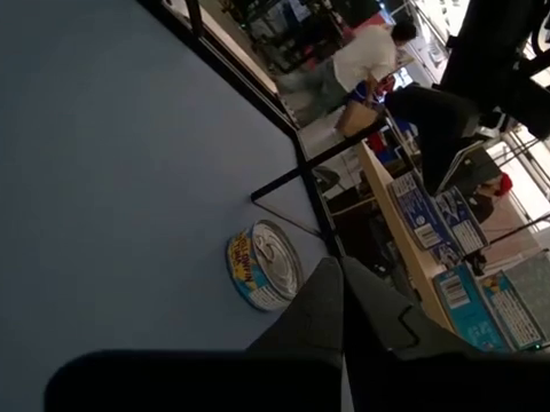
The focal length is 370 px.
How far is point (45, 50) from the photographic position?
279mm

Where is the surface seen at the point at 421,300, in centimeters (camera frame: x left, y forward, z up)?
(-12.6, 31.4, -8.2)

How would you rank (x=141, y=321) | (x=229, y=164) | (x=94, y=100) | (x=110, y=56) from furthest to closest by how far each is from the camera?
(x=229, y=164)
(x=110, y=56)
(x=94, y=100)
(x=141, y=321)

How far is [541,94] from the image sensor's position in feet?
0.943

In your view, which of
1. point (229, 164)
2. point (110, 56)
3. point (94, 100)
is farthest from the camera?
point (229, 164)

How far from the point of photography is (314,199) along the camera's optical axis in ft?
2.101

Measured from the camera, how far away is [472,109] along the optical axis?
0.889ft

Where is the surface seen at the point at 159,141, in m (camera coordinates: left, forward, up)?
(0.104, 0.346, 0.059)

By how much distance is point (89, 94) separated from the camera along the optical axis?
0.297m

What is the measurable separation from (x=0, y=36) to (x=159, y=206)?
0.149 m

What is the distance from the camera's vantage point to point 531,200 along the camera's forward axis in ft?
12.970

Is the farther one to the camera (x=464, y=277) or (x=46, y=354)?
(x=464, y=277)

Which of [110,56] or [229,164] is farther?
[229,164]

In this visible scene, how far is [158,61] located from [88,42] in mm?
96

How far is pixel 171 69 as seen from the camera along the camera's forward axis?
43.5 centimetres

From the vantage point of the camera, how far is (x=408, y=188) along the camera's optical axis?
0.370 m

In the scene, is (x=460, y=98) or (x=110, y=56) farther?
(x=110, y=56)

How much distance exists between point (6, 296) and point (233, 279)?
0.178 meters

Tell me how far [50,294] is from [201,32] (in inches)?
16.53

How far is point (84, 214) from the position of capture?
238mm

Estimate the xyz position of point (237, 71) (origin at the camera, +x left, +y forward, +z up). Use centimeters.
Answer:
(5.7, 58.2, 20.8)

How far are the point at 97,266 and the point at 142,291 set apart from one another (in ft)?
0.109

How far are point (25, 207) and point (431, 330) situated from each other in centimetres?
21.9
